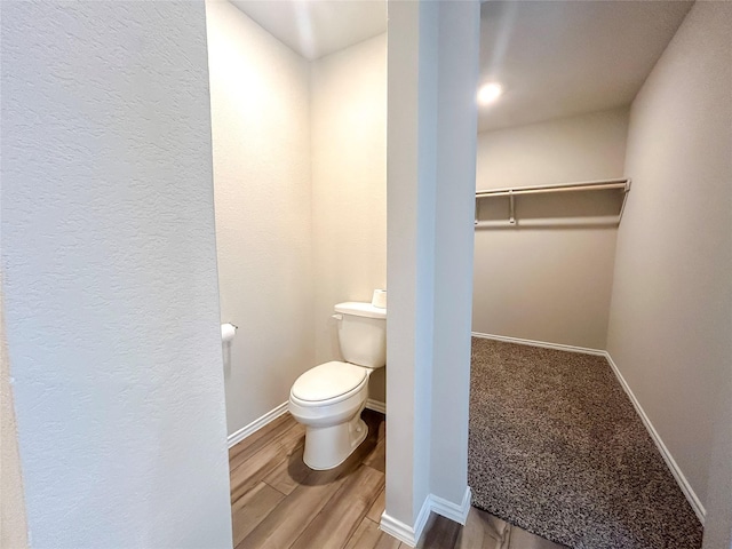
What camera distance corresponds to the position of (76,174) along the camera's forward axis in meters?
0.38

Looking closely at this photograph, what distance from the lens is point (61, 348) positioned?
372 millimetres

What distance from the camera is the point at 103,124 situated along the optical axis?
1.30ft

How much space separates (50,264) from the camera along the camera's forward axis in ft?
1.18

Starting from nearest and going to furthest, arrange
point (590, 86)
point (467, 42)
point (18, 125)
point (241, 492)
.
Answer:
point (18, 125)
point (467, 42)
point (241, 492)
point (590, 86)

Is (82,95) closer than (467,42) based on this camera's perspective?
Yes

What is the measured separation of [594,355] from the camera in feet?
9.81

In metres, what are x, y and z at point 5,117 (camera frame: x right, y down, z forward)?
(-0.38, -0.17, 0.32)

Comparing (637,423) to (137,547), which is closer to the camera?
(137,547)

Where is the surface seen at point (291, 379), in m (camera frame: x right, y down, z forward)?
(-0.51, 0.71, 2.05)

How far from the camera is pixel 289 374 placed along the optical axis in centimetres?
204

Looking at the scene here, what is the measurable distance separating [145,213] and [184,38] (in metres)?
0.29

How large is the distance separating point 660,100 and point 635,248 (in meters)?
1.00

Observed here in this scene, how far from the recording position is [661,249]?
1809 millimetres

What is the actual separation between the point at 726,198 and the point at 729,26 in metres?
0.73

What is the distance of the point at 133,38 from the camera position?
16.6 inches

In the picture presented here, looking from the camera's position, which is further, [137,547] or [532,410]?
[532,410]

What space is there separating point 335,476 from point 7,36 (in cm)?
172

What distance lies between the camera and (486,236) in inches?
135

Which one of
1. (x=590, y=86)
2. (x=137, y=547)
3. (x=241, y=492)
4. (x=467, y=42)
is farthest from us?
(x=590, y=86)

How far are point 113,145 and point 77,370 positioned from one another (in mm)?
300

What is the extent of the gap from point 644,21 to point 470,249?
1815 millimetres

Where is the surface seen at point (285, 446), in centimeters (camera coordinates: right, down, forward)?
(-46, 98, 171)
